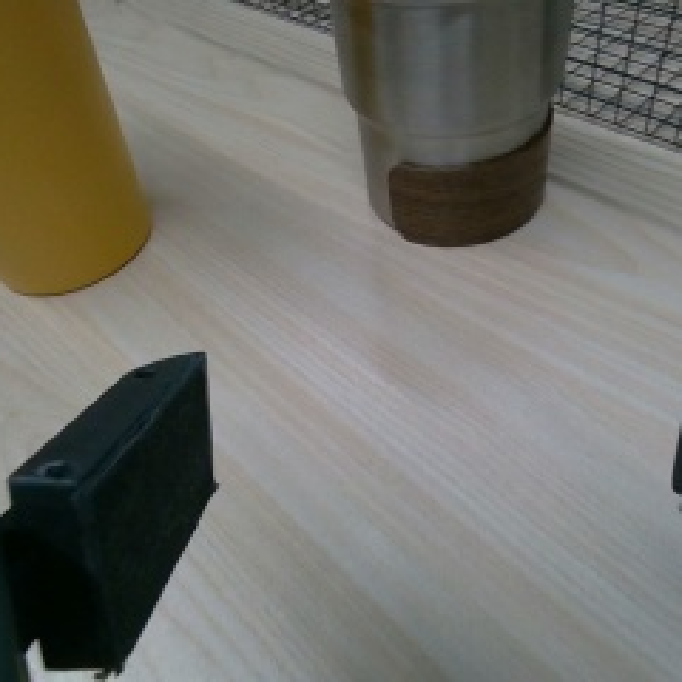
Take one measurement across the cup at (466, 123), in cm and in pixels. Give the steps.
Physical size ≈ 6.1 cm
Opposite edges: (359, 123), (549, 123)
Apparent size = 549 - 359 = 190 px
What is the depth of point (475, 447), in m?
0.162
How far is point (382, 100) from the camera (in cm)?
18.2
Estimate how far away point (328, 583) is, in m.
0.142
